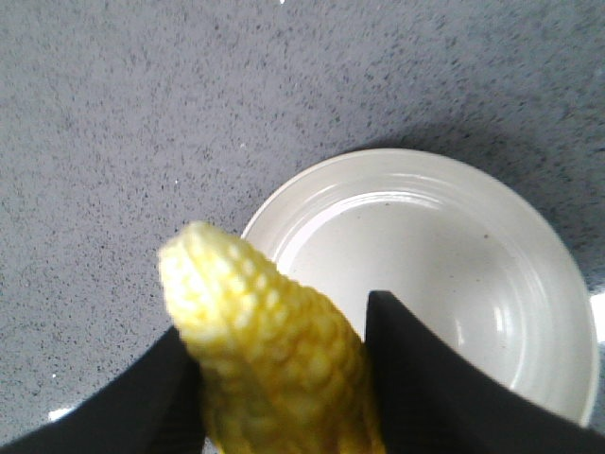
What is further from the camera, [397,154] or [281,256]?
[281,256]

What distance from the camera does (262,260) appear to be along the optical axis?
0.10 meters

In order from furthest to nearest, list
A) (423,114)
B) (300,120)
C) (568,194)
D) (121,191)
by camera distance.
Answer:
(121,191)
(300,120)
(423,114)
(568,194)

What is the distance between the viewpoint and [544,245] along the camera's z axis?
0.751ft

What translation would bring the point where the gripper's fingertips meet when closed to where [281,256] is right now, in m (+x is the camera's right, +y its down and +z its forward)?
(-0.008, 0.001, 0.170)

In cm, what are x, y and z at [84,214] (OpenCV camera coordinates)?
(-16.6, 0.6, 37.6)

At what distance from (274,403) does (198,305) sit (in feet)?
0.08

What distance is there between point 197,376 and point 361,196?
20.4 cm

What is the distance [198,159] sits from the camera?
335 mm

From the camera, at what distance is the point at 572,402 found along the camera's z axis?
0.22 meters

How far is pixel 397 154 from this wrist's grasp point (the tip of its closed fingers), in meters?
0.15

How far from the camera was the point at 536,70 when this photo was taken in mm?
255

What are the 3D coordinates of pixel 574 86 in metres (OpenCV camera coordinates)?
(0.147, -0.063, 0.248)

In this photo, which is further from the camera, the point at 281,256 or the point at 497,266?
the point at 281,256

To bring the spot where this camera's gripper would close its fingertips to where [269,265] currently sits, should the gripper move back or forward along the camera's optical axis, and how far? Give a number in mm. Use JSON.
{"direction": "back", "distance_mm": 22}

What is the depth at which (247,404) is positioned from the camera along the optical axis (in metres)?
0.09

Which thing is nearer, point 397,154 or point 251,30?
point 397,154

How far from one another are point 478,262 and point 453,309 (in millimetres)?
30

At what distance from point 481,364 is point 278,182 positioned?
15.8cm

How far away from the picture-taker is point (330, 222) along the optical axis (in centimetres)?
28.1

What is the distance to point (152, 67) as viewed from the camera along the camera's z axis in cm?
35.6

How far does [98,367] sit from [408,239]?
10.16 inches

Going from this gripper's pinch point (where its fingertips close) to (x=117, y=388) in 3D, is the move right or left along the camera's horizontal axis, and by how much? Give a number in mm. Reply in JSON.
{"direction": "left", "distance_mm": 29}

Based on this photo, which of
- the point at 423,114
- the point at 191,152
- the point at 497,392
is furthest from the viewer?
the point at 191,152

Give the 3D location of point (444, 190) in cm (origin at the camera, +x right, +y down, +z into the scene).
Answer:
(8.1, -0.8, 25.2)

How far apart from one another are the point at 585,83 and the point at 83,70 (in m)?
0.35

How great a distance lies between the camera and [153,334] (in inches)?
13.54
